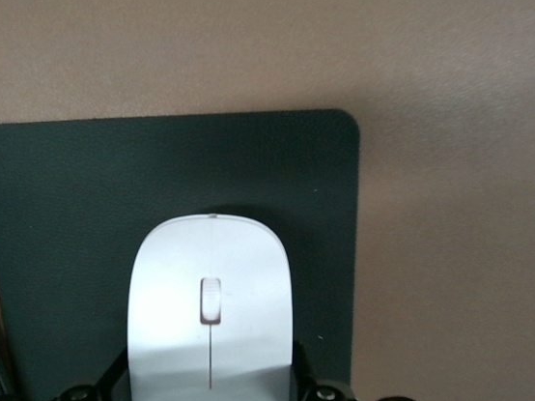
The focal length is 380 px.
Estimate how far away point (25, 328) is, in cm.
17.4
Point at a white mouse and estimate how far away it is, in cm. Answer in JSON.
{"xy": [210, 315], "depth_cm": 12.5}
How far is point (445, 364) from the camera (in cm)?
17.8
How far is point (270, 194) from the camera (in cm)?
15.9
